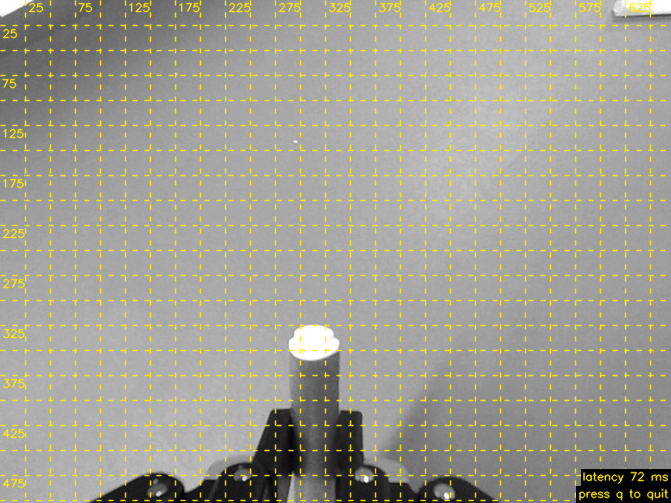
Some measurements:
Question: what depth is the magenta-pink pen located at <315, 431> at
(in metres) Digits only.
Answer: 0.144

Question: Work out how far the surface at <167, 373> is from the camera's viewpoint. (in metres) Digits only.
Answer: 0.322

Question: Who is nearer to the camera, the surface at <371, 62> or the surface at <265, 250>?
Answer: surface at <265, 250>

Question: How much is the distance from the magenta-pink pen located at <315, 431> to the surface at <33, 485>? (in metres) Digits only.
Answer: 0.252

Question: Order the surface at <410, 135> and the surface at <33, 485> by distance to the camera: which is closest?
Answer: surface at <33, 485>

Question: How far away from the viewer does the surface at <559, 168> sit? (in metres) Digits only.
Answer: 0.386

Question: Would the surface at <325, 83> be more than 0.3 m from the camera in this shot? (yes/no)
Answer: yes

